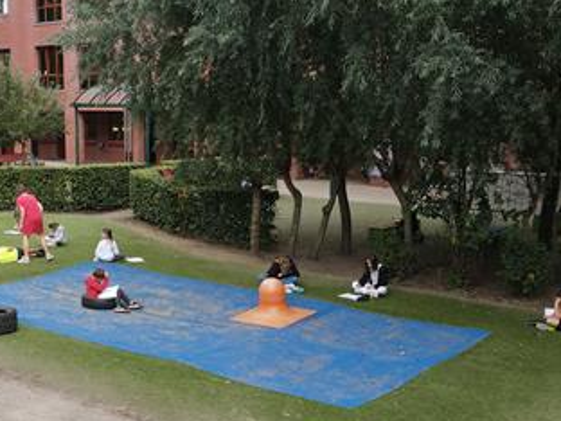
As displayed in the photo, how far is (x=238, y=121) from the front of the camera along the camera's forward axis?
15715 millimetres

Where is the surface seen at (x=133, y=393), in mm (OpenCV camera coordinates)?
(-1881, 2352, 9938)

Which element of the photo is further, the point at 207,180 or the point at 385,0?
the point at 207,180

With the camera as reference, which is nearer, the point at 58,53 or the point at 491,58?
the point at 491,58

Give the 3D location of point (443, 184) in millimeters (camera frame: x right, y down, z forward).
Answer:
(3208, -497, 16416)

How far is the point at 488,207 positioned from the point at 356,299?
3.40 m

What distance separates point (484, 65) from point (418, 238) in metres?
7.33

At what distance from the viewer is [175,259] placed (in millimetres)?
18349

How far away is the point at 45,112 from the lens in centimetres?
3243

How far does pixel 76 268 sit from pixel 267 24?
6.85 metres

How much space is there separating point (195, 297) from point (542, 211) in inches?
331

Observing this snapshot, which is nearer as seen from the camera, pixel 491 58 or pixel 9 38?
pixel 491 58

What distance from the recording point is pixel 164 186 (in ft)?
71.4

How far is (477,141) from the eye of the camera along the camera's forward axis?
47.5ft

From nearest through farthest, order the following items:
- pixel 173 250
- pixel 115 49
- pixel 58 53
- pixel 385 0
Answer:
1. pixel 385 0
2. pixel 115 49
3. pixel 173 250
4. pixel 58 53

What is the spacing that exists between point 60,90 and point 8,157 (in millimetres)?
5148

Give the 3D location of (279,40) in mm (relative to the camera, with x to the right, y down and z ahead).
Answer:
(-42, -2934, 14090)

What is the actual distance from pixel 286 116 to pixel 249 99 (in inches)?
37.6

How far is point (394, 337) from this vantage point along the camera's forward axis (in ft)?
42.3

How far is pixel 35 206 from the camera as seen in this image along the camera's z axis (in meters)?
17.6

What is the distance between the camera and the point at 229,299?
48.8 ft

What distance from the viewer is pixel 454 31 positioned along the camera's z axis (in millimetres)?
13366

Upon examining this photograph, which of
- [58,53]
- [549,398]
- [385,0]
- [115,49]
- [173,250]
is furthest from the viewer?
[58,53]
